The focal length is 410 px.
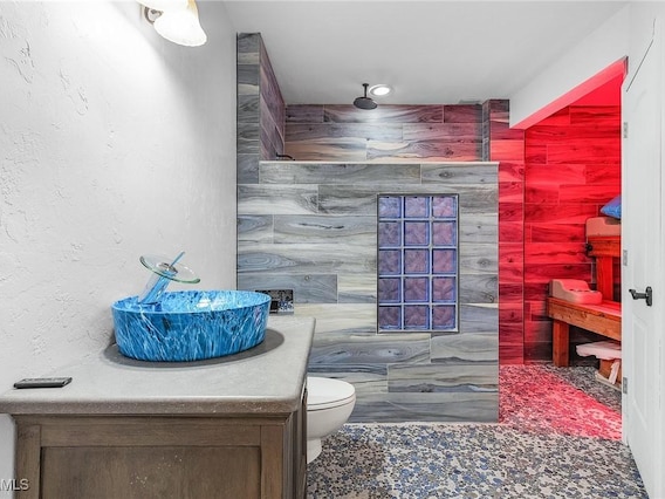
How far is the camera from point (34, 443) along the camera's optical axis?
0.76 metres

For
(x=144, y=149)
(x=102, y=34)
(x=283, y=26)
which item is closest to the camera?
(x=102, y=34)

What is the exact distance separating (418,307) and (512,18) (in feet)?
5.99

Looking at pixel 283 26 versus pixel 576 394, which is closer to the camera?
pixel 283 26

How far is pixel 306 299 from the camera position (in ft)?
8.60

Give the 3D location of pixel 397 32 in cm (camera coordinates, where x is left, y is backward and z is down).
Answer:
(-41, -259, -136)

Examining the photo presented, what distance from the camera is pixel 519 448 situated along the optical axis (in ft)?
7.66

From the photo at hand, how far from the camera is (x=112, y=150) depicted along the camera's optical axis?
44.5 inches

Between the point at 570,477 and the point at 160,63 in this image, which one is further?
the point at 570,477

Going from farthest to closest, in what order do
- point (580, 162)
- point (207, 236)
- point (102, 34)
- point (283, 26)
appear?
point (580, 162) > point (283, 26) > point (207, 236) > point (102, 34)

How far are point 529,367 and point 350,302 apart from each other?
7.18 feet

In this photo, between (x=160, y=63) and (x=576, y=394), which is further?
(x=576, y=394)

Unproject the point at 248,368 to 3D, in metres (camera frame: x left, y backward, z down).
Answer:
(0.19, -0.91, 0.26)

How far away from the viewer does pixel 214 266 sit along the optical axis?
211 centimetres

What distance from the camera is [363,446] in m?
2.35

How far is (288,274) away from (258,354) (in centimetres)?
160

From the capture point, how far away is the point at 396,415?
2661 mm

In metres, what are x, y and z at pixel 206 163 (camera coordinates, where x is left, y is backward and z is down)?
(0.60, -1.95, -0.41)

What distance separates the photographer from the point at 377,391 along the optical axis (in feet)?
8.73

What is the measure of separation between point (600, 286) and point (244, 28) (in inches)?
144

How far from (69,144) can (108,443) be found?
0.66 meters

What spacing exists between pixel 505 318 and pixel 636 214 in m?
1.88

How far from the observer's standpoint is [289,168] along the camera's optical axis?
2.59 m
